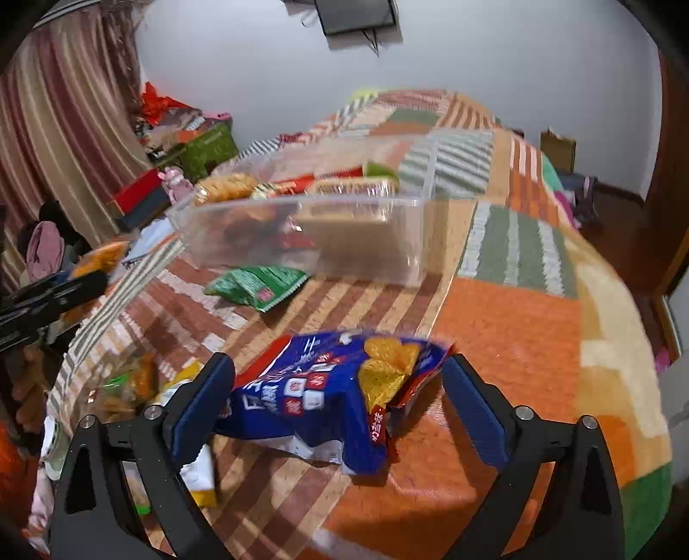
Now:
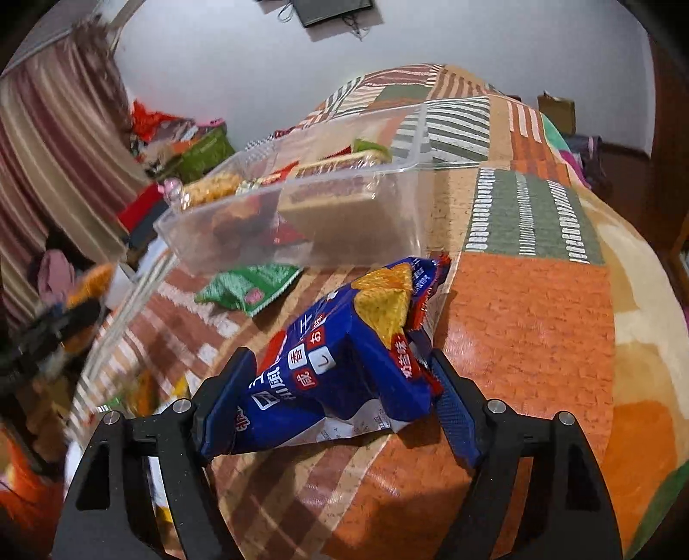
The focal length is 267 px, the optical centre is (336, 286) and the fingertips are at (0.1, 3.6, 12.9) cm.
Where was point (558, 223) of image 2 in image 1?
[541, 259]
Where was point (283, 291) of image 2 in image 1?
[291, 292]
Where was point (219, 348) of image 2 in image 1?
[226, 339]
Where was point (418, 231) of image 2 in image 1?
[418, 255]
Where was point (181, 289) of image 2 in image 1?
[183, 279]
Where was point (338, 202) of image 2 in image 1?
[354, 221]
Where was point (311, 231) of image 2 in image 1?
[321, 242]
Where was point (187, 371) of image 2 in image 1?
[189, 357]
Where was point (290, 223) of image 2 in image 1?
[302, 231]
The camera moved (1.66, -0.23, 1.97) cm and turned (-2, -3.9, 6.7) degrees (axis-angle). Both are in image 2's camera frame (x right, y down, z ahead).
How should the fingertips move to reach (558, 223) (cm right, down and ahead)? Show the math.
Same point in image 1: (541, 259)
Lens distortion: too large to triangulate
Depth ≈ 13.5 cm
Right of the camera ≈ 15.6 cm
Down from the camera ≈ -4.4 cm
Offset = (right, down, depth) - fingertips = (15.6, -4.4, 13.5) - (0.1, 3.6, 12.9) = (15.5, -8.0, 0.6) cm
Between the fingers? no
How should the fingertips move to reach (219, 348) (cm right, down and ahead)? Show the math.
Same point in image 1: (226, 339)
Lens distortion: small
Corrected for the turn = (226, 339) rotated by (2, 3.9, -6.7) degrees = (253, 339)
Shift in x = 253 - 219 = 34 px
Pixels from centre = 253 - 336 = -83 px
Depth = (focal length · move right - pixels from centre · move ahead) / shift = (267 · 1.66 - (-83) · 1.97) / 34 = (443.22 - (-163.51)) / 34 = 606.73 / 34 = 17.8 cm
Right of the camera ≈ -8.6 cm
Down from the camera ≈ 4.6 cm
Offset = (right, down, depth) - fingertips = (-8.6, 4.6, 17.8) - (0.1, 3.6, 12.9) = (-8.7, 1.0, 4.9) cm
Between the fingers? no
